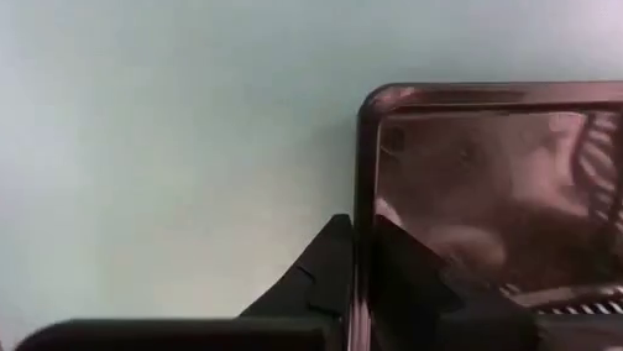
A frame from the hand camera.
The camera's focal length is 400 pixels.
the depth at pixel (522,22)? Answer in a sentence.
That's 5.2in.
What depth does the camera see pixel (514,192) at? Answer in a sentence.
It's about 5.9in away.
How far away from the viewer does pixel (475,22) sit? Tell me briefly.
Close to 5.2in.
